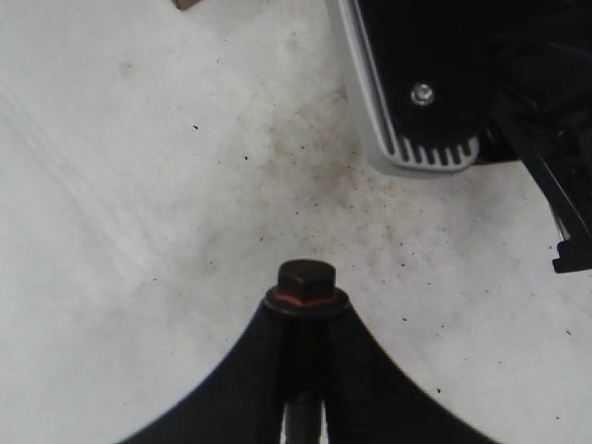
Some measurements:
i need the depth for the spot at (x=488, y=178)
[millimetres] Roughly is fine. Format: JSON
=> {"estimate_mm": 264}
i need the depth for the dark hex-headed bolt @ (x=306, y=283)
[millimetres] Roughly is fine. Format: JSON
=> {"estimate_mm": 102}
i need the depth for the spot at (x=14, y=134)
[millimetres] Roughly is fine. Format: JSON
=> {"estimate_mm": 253}
i need the depth for the spot at (x=297, y=251)
[millimetres] Roughly is fine. Format: JSON
=> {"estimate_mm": 250}
i need the depth for the spot at (x=180, y=390)
[millimetres] Roughly is fine. Format: JSON
=> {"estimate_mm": 234}
i need the depth for the spot at (x=184, y=313)
[millimetres] Roughly is fine. Format: JSON
=> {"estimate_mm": 241}
